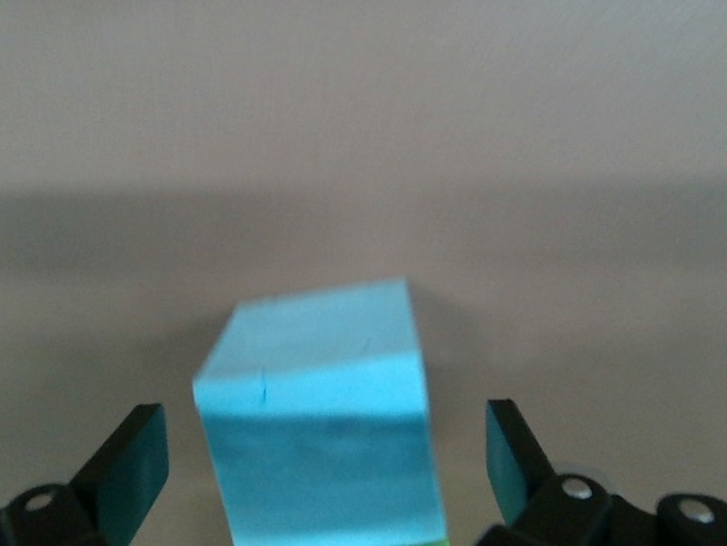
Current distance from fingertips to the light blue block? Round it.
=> ~3 centimetres
